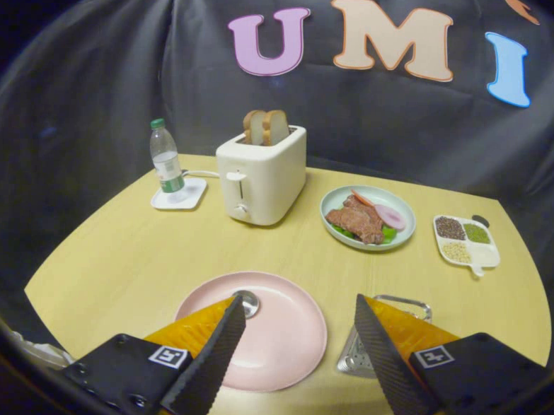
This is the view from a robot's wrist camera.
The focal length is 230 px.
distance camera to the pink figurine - pink figurine not visible
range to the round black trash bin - can't see any round black trash bin
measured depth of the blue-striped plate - blue-striped plate not visible
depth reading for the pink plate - 0.259m
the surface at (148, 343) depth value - 0.068m
